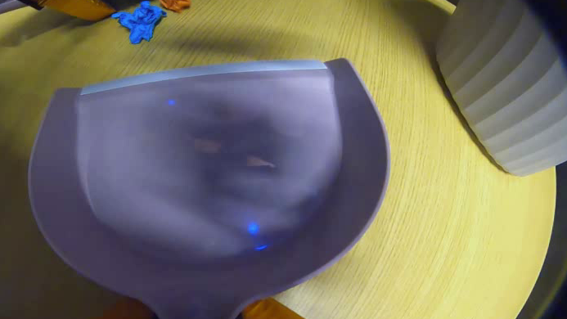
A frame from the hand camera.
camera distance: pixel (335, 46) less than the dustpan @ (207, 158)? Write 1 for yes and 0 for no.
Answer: 0
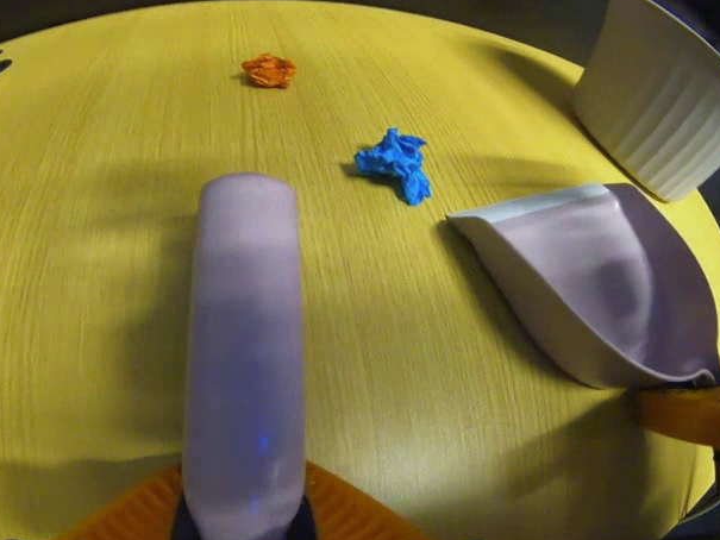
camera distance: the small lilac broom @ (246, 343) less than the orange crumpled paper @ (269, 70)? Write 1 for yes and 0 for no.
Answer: 1
